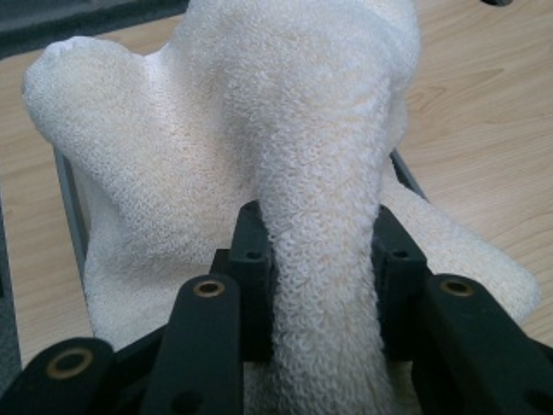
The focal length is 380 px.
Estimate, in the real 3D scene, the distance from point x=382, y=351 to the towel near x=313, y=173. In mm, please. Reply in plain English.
A string stretched from point x=382, y=351 to the towel near x=313, y=173 would measure 42 millimeters.
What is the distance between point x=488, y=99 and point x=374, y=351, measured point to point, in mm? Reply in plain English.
Measured in 3D, the distance from point x=488, y=99 to point x=374, y=351 is 373 millimeters.
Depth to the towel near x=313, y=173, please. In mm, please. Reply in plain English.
The photo places the towel near x=313, y=173 at a depth of 91 millimeters.
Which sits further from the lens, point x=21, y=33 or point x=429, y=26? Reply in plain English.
Of point x=429, y=26 and point x=21, y=33, the camera is farther from point x=21, y=33.
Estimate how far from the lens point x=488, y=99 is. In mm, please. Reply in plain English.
Point x=488, y=99 sits 369 millimeters from the camera.
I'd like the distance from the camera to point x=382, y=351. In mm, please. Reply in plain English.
In this image, the depth of point x=382, y=351 is roughly 79 millimeters.
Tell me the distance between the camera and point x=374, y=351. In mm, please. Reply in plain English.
Looking through the camera, point x=374, y=351 is about 77 millimeters away.
